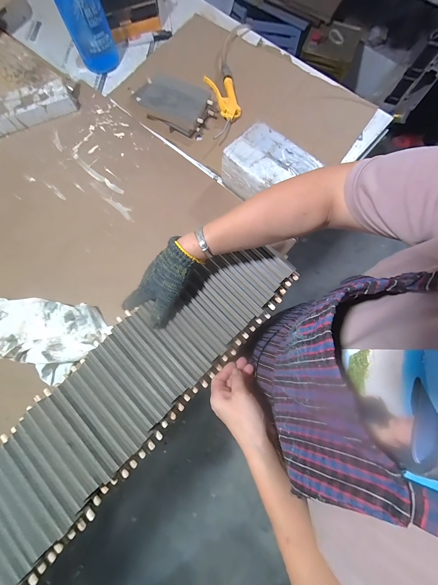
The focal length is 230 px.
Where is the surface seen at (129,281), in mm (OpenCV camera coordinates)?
(-196, -24, 505)

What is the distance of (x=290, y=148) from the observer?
492 mm

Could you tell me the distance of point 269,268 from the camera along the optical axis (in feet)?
1.321

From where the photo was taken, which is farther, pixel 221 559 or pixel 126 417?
pixel 221 559

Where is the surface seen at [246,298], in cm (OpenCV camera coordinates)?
(4.7, 1.0, 39.4)

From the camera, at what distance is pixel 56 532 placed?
311 millimetres

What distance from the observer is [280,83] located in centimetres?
70.0

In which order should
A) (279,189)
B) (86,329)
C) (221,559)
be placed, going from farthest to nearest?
1. (221,559)
2. (86,329)
3. (279,189)

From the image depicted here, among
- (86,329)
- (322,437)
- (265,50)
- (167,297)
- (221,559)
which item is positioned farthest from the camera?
(221,559)

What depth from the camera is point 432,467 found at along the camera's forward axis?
14.5 centimetres

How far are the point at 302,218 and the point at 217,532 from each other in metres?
1.588

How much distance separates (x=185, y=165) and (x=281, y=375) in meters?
0.541

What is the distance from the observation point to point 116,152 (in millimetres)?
589

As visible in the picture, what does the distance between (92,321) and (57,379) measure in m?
0.131

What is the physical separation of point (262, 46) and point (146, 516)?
2.054 meters

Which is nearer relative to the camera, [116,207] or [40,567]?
[40,567]

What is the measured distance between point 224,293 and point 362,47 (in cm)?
189.3

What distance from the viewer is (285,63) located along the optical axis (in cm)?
70.8

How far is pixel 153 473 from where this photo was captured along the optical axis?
1.218m

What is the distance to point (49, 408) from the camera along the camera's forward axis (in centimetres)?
35.1

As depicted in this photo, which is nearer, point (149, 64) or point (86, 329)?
point (86, 329)

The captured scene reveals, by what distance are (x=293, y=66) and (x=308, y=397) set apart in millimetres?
941

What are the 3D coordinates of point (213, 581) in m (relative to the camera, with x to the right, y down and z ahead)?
(-0.029, 1.407, 1.120)
